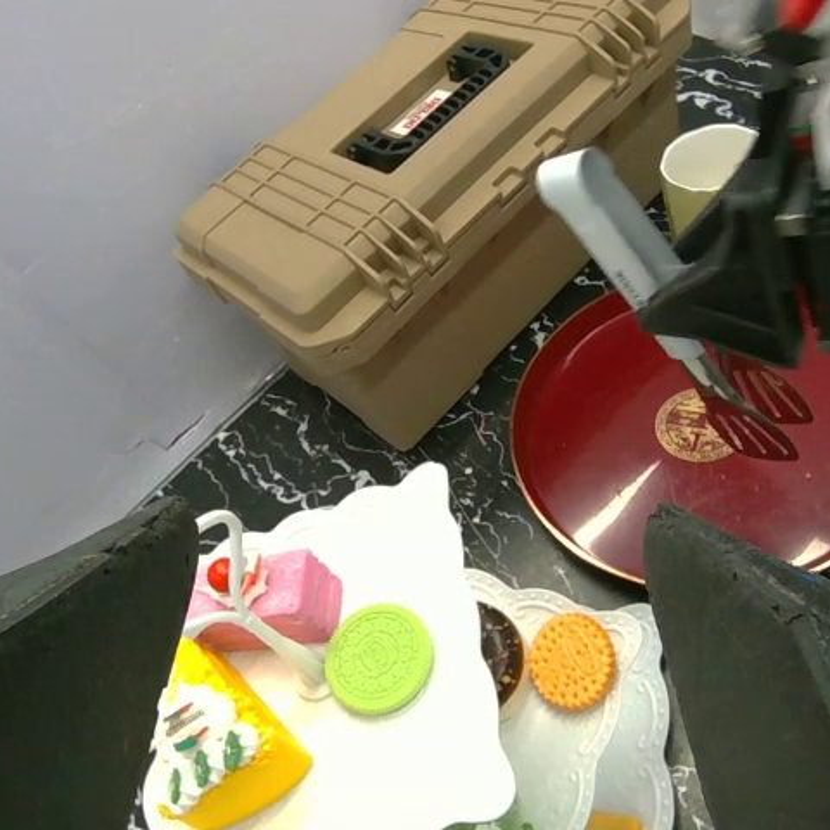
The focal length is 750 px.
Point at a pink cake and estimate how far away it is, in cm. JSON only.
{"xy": [293, 587], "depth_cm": 29.6}
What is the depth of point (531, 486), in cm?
60.3
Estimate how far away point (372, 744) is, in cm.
28.0
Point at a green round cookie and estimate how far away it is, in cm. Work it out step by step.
Pixel: (379, 656)
Opposite edges: (338, 701), (419, 619)
Size in the image = sqrt((419 - 338)^2 + (701 - 619)^2) = 115 px
Actual size: about 4.4 cm
Distance = focal length * actual size / size in the image = 750 * 4.4 / 115 = 28.7 cm
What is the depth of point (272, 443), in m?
0.746
